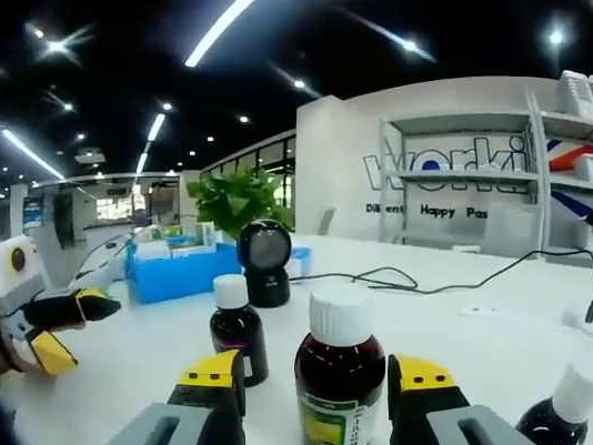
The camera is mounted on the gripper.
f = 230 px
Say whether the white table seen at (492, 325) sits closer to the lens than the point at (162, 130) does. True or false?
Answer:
true
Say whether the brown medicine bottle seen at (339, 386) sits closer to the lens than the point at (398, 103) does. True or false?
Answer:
true
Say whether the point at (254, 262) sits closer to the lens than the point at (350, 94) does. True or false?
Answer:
true
